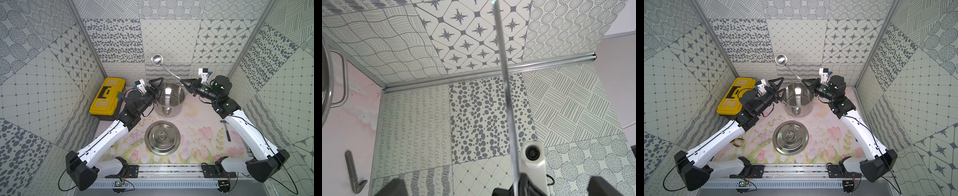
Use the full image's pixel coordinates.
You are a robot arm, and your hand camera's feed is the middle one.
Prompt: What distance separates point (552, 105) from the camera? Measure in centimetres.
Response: The camera is 79.9 cm from point (552, 105).

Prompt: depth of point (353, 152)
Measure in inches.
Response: Point (353, 152) sits about 25.0 in away.

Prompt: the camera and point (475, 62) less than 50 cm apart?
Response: nope

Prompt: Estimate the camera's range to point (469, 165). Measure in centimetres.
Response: Somewhere near 75.6 cm.

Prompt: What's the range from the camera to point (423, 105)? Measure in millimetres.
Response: It's roughly 867 mm from the lens.

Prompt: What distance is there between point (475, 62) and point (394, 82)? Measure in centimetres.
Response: My estimate is 36.6 cm.

